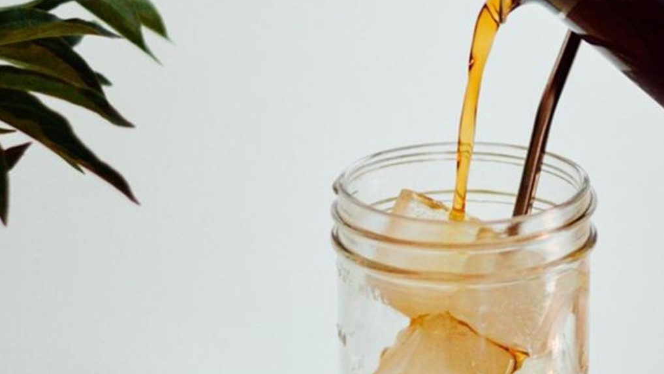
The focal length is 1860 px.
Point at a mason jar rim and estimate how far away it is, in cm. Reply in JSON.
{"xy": [425, 226], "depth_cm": 58.3}
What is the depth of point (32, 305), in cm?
86.6
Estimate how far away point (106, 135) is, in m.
0.86
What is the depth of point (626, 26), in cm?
60.7
